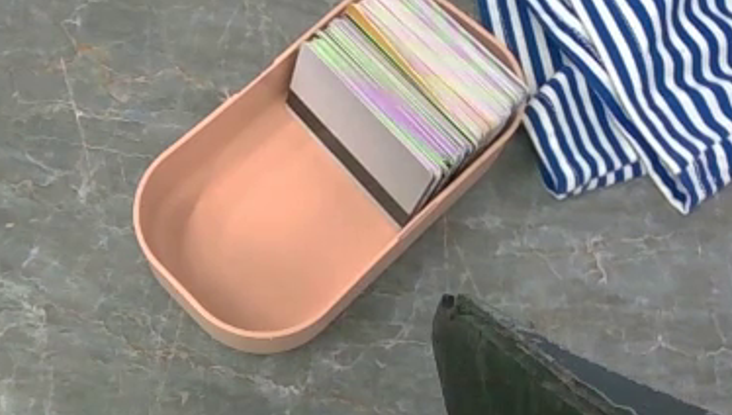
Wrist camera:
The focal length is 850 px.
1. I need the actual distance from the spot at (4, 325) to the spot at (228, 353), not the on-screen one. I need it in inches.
Around 4.1 in.
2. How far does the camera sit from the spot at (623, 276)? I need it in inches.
Around 16.5 in.
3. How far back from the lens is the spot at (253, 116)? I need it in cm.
Around 40.7 cm.
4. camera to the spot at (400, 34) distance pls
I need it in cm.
Around 38.6 cm.
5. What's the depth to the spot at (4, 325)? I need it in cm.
Around 37.0 cm.
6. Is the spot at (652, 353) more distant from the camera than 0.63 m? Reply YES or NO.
NO.
